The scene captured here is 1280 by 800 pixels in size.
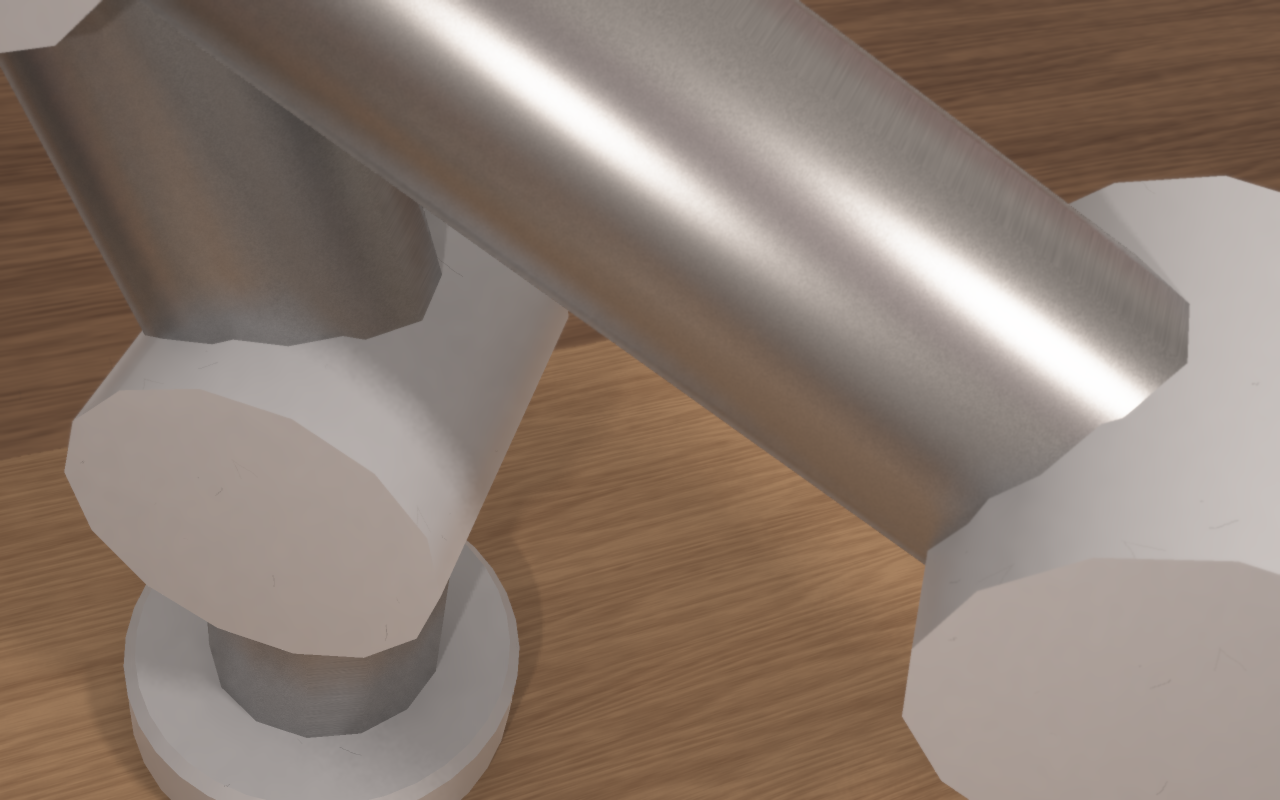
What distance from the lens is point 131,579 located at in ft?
1.855

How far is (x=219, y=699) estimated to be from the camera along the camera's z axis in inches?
19.69

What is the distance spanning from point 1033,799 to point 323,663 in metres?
0.239

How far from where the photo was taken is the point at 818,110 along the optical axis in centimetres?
27.7

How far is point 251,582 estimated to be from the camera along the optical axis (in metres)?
0.403

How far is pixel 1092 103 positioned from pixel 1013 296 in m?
2.221

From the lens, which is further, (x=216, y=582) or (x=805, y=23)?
(x=216, y=582)

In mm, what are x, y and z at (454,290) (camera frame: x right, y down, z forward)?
(-51, -30, 399)

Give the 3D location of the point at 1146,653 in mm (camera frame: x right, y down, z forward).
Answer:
(96, 48, 272)

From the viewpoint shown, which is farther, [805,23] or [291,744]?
[291,744]

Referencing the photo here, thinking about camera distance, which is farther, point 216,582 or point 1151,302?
point 216,582

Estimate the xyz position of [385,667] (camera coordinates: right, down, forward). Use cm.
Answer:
(-8.4, 8.9, 47.8)

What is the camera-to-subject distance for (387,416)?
1.196 feet

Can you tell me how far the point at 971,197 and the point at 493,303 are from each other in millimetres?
167

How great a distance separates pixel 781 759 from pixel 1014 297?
32.7cm

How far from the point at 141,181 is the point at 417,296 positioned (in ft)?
0.263

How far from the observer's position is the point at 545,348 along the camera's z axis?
17.44 inches

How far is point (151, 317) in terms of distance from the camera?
0.366 metres

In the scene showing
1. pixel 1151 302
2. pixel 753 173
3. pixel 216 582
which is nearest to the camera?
pixel 753 173

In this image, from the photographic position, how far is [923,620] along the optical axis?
0.291m

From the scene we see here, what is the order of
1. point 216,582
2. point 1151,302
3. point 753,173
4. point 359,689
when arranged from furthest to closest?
point 359,689 > point 216,582 > point 1151,302 > point 753,173

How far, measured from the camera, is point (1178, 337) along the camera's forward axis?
291 mm

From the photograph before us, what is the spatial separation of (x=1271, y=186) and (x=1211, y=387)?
87.16 inches
